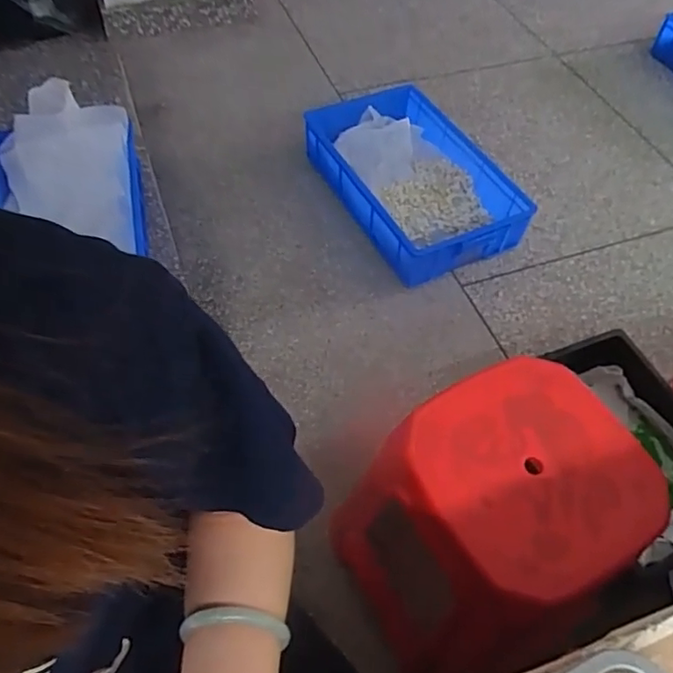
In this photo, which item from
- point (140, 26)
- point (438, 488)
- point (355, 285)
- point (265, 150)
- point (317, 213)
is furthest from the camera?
point (140, 26)

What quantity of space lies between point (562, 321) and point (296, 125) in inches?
45.90

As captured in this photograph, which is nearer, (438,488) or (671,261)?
(438,488)

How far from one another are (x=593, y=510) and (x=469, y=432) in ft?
0.60

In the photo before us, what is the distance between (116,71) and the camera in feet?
7.29

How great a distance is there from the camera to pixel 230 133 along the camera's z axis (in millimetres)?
2099

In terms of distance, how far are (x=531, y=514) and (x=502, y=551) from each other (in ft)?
0.21

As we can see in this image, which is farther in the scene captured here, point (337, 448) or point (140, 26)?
point (140, 26)

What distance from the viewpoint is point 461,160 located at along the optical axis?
1884mm

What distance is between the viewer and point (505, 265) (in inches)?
65.85

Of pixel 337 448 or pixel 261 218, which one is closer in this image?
pixel 337 448

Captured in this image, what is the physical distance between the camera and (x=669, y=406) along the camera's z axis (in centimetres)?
125.3

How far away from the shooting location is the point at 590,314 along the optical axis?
1.58 m

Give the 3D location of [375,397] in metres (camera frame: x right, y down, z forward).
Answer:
(0.093, 0.146, 1.379)

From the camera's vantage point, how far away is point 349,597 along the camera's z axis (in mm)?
1118

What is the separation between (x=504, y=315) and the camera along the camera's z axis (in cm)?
155.8

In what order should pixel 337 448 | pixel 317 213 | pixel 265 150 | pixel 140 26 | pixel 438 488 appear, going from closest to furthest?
1. pixel 438 488
2. pixel 337 448
3. pixel 317 213
4. pixel 265 150
5. pixel 140 26

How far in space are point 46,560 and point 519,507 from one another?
65.7 centimetres

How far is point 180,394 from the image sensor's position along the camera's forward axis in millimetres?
199

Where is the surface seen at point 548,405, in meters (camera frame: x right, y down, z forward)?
(0.304, 0.099, 0.827)

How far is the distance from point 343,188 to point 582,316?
2.553 ft

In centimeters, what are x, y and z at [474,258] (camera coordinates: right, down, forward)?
(39.3, -22.1, 163.8)

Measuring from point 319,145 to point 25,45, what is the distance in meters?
1.33
